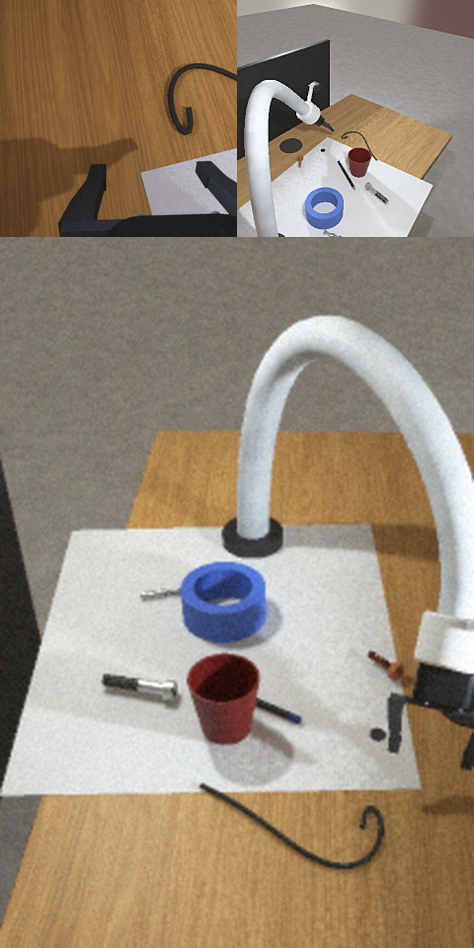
Query: Please compare point 20,184 and point 216,90 and say which is nearer to the camera.
Result: point 20,184
Query: Give me the range from the camera to point 210,89.
Result: around 9.4in
Query: How far into the scene is point 30,205, counting from the camera?
Result: around 7.0in
